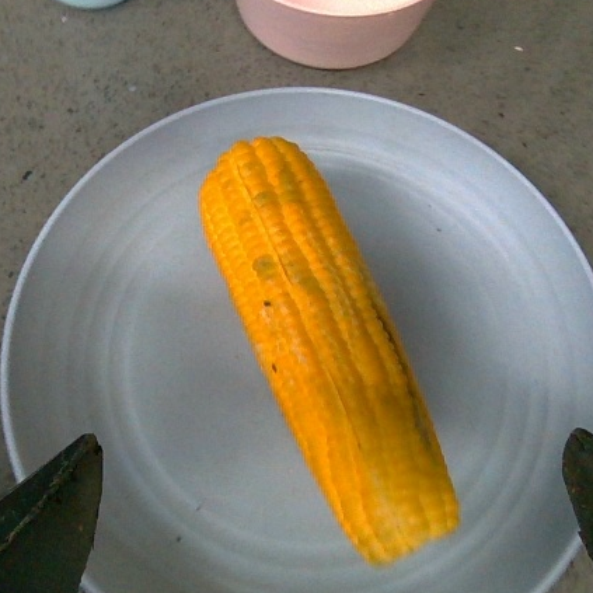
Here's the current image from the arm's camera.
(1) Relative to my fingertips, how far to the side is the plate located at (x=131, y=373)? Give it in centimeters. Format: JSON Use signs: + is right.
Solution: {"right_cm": -6.8}
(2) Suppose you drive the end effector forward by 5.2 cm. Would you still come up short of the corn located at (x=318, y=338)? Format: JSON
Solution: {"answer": true}
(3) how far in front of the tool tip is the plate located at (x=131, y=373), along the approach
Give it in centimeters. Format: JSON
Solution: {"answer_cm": 10.1}
